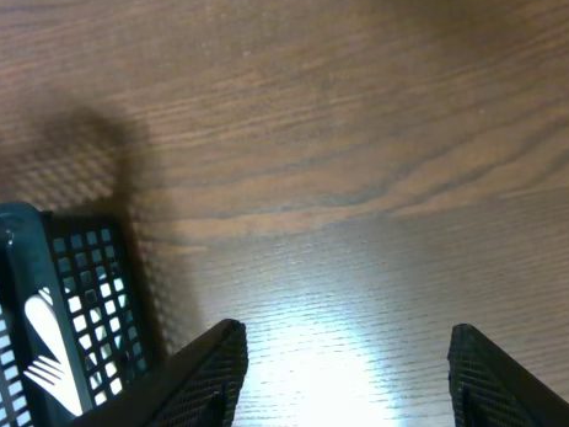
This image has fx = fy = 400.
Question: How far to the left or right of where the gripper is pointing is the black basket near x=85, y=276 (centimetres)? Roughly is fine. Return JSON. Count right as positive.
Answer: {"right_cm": -17}

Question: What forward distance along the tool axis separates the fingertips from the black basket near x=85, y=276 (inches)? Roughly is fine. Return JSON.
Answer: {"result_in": 6}

